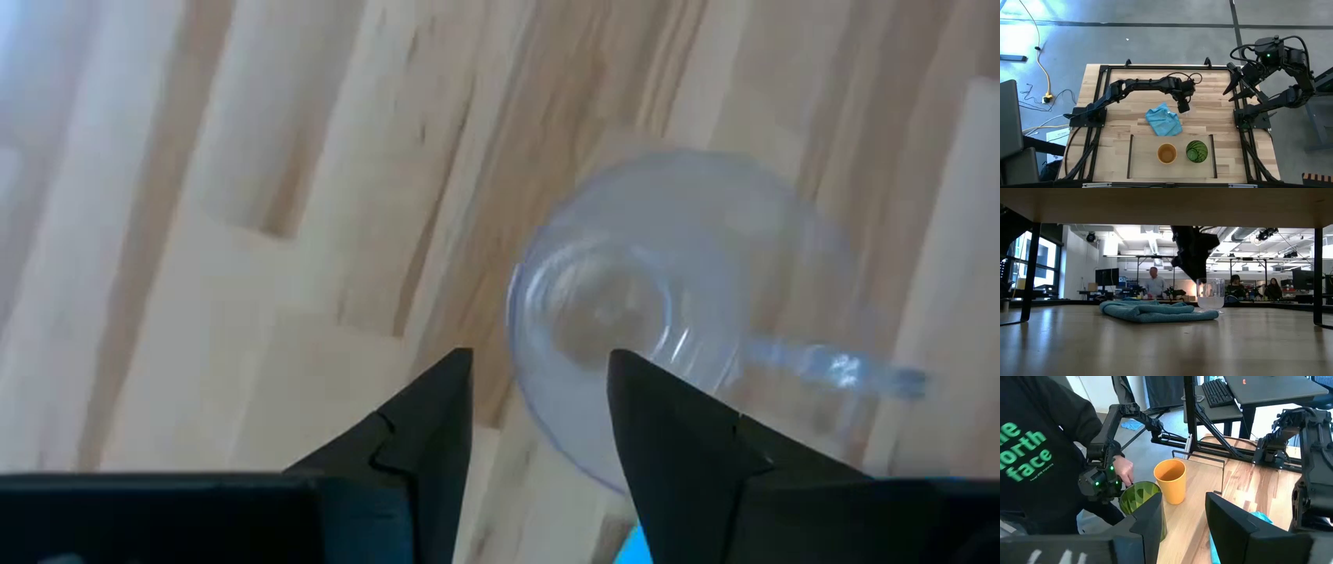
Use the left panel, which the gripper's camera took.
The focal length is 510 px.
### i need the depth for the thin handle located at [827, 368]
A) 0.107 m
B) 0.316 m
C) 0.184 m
C

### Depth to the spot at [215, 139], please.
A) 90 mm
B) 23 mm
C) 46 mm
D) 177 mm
D

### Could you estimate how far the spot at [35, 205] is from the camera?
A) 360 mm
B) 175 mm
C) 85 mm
B

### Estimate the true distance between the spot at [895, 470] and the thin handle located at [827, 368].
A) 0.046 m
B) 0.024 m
A

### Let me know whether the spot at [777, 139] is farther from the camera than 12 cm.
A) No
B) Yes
B

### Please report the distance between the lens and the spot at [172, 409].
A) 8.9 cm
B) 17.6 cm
B

